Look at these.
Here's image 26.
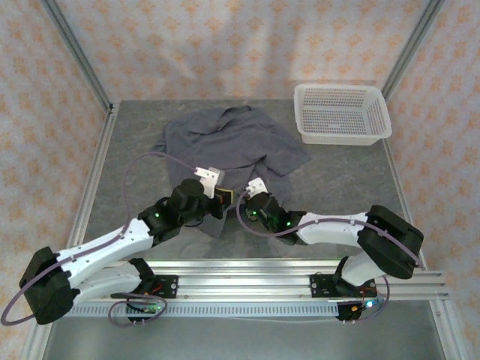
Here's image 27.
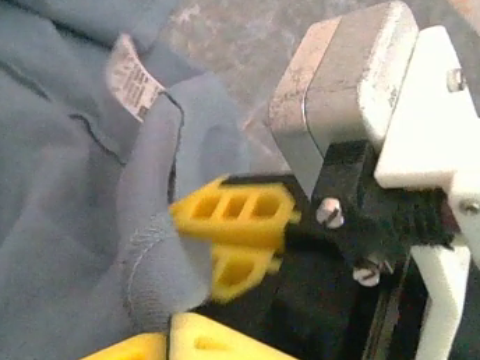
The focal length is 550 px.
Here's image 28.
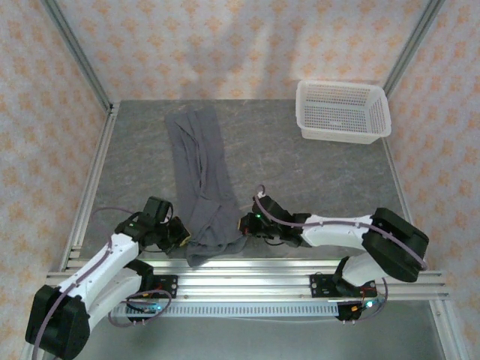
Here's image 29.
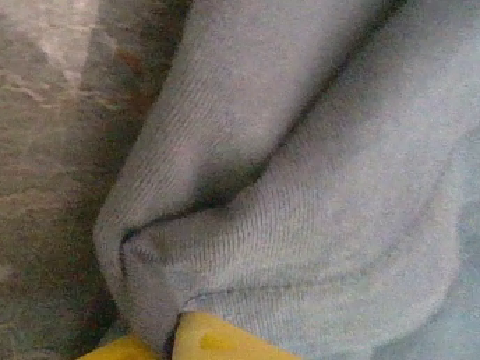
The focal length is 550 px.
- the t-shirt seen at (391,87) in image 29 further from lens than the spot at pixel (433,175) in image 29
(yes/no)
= No
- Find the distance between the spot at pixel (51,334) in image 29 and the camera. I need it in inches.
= 4.2
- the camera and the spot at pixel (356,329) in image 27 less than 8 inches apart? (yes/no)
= Yes
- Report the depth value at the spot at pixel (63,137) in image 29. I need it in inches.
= 3.4
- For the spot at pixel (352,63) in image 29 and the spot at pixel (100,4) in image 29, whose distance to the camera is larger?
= spot at pixel (352,63) in image 29
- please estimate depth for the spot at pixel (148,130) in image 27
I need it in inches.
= 9.1
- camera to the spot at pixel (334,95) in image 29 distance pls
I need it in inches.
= 4.2
